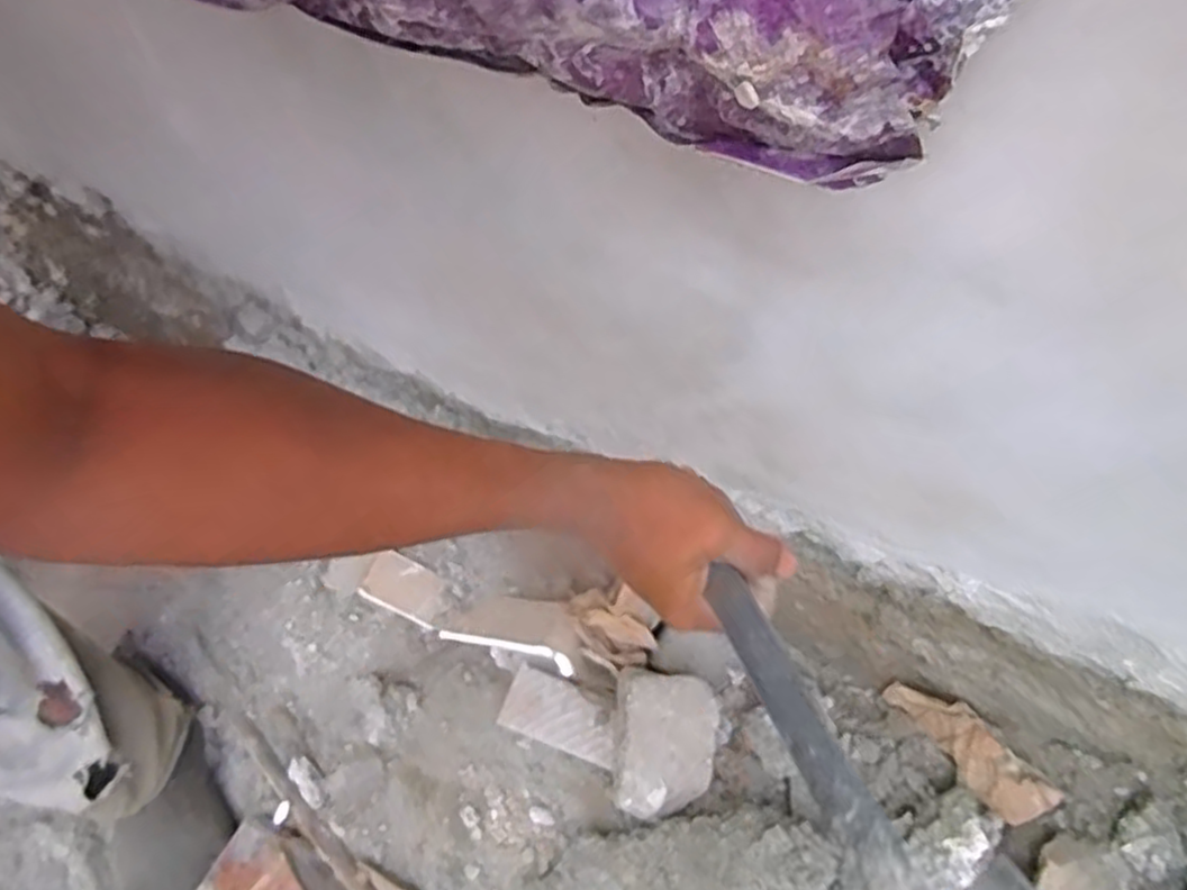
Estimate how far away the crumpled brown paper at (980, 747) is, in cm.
66.8
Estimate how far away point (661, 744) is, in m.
0.663
